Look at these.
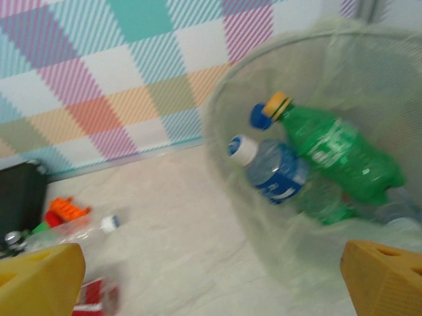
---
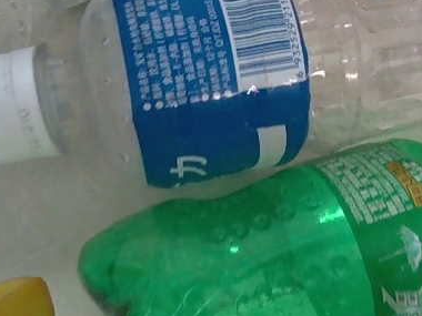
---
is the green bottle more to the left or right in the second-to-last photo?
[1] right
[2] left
1
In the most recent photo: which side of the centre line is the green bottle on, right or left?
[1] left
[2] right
2
